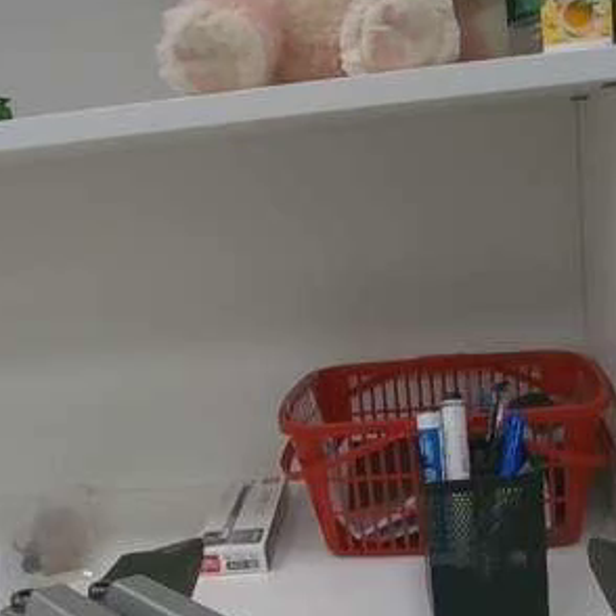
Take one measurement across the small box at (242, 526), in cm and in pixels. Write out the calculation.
Real span ≈ 5.9 cm
Endpoints: (206, 526), (277, 526)
Span in the image = 277 − 206 = 71 px
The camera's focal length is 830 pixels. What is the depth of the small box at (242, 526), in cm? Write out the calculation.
Depth = focal length × real span ÷ span in the image = 830 × 5.9 ÷ 71 = 69.0 cm
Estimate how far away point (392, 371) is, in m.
0.75
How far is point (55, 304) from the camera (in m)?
0.79
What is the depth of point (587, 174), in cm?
65.8
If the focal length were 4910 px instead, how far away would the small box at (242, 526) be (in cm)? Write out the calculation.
Depth = focal length × real span ÷ span in the image = 4910 × 5.9 ÷ 71 = 408.0 cm
